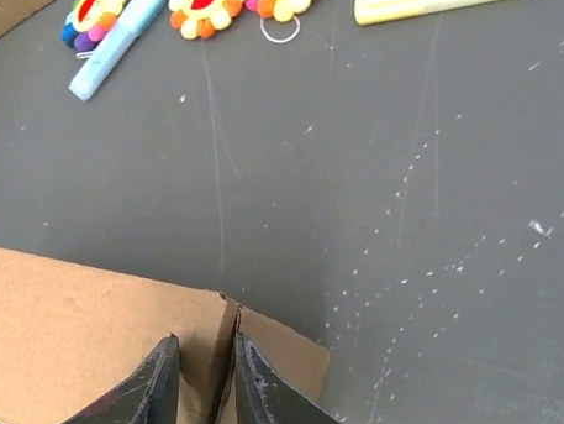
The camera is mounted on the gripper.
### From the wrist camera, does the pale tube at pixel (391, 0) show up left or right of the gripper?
Right.

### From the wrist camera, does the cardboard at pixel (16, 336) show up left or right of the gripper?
Left.

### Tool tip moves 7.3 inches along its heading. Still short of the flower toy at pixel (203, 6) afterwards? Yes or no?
Yes.

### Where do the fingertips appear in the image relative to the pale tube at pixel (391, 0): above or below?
Below.

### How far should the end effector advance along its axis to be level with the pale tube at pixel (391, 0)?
28.2 centimeters.

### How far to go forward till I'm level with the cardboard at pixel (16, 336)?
1.8 centimeters.

